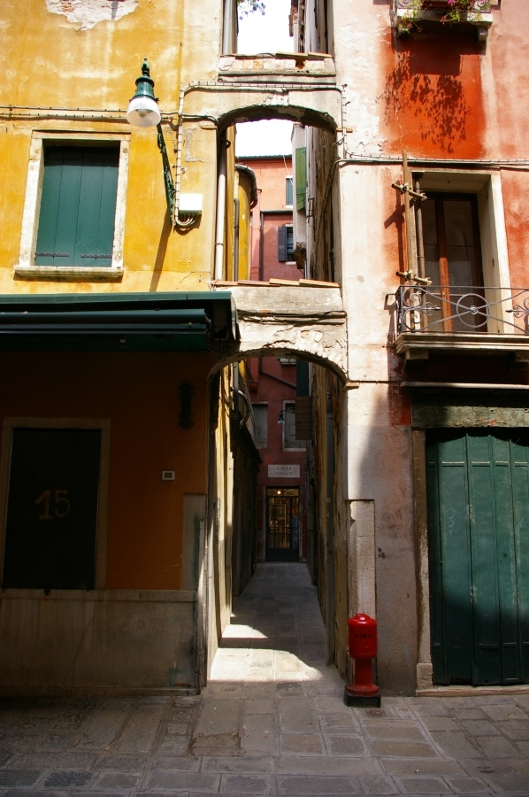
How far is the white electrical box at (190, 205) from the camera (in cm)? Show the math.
Edge pixels: (178, 203), (202, 203)
Actual span: about 29.8 cm
Span in the image = 202 - 178 = 24 px
Focal length: about 580 px
Distance from the camera = focal length * actual span / span in the image = 580 * 29.8 / 24 = 720.2 cm
